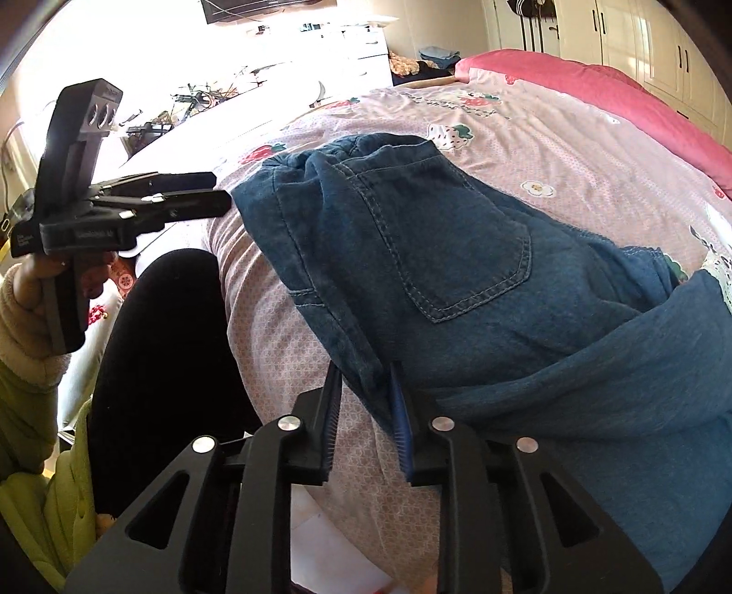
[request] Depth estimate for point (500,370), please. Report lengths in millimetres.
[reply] About 106 mm.
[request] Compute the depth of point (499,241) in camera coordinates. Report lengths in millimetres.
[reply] About 131 mm.
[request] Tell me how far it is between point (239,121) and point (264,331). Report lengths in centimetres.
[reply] About 128.8 cm.
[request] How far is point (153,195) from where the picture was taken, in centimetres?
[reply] About 17.6 cm.
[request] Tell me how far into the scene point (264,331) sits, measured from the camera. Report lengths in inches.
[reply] About 7.3 in.
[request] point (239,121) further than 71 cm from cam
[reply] Yes.
